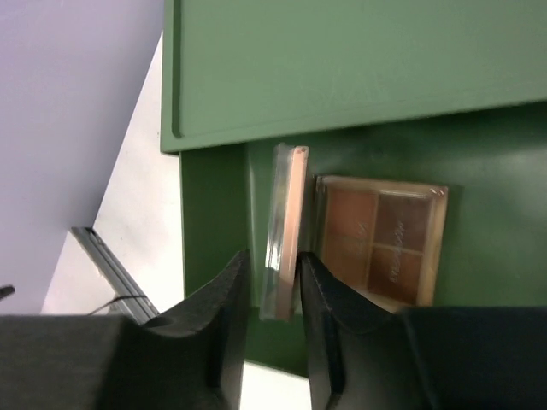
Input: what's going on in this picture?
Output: dark gripper fingers are around a thin, clear-edged case standing upright in a green box, next to a palette with brown squares.
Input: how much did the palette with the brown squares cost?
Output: i can't tell the price from a photo.
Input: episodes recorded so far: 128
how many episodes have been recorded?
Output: 128 episodes
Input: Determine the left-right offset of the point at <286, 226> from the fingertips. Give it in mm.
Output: right by 5
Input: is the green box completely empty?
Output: no, it has things in it
